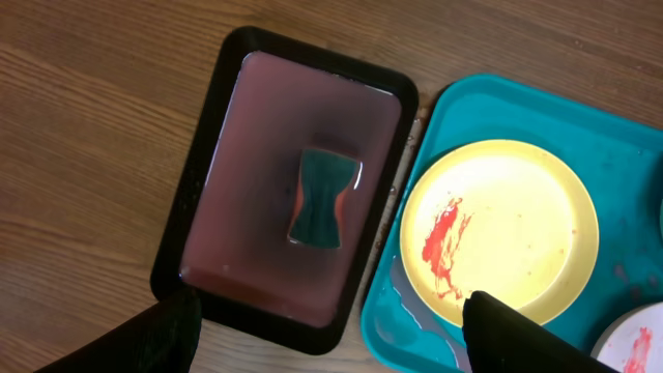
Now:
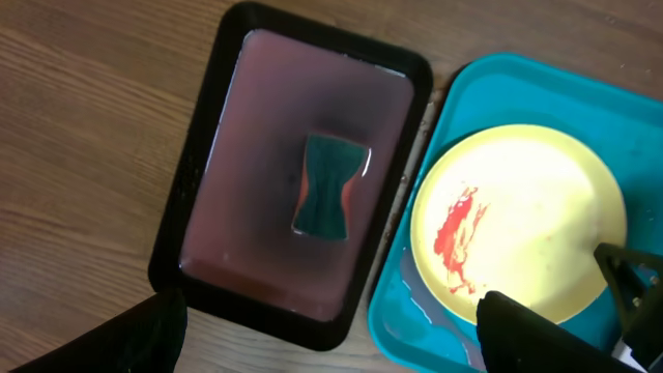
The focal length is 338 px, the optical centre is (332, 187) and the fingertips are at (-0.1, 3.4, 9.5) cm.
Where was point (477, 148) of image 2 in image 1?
[461, 162]
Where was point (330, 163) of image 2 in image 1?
[324, 176]
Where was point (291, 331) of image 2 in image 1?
[287, 336]
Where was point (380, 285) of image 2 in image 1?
[372, 292]
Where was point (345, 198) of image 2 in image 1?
[338, 209]
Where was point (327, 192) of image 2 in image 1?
[321, 203]
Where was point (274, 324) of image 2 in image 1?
[271, 330]
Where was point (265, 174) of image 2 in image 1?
[263, 187]
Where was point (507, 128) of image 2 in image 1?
[488, 143]
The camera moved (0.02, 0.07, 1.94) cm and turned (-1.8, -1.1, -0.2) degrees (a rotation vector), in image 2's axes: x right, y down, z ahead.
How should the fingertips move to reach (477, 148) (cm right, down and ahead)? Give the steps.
Match in image 1: (461, 162)
Lens distortion: small
Without the rotation = (461, 162) rotated by (1.8, 1.1, 0.2) degrees = (469, 152)
Shift in x = 469 - 477 = -8 px, too small to triangulate
Depth by eye ~ 30.6 cm
Right of the camera = (x - centre x) * depth / focal length = (477 - 332) * 30.6 / 338 = 13.1 cm
Down from the camera = (y - centre y) * depth / focal length = (148 - 187) * 30.6 / 338 = -3.5 cm
From the fingertips = (right, down, depth) - fingertips = (13.1, -3.5, 30.6) - (-0.1, 3.4, 9.5) = (13.2, -6.9, 21.1) cm
Between the fingers? no
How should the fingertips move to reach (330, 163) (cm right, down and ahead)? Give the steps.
Match in image 1: (324, 176)
Lens distortion: small
Without the rotation = (324, 176) rotated by (1.8, 1.1, 0.2) degrees = (331, 165)
Shift in y = 165 - 163 = 2 px, too small to triangulate
Depth by eye ~ 29.6 cm
Right of the camera = (x - centre x) * depth / focal length = (330 - 332) * 29.6 / 338 = -0.2 cm
Down from the camera = (y - centre y) * depth / focal length = (163 - 187) * 29.6 / 338 = -2.1 cm
From the fingertips = (right, down, depth) - fingertips = (-0.2, -2.1, 29.6) - (-0.1, 3.4, 9.5) = (-0.1, -5.5, 20.1) cm
Between the fingers? no
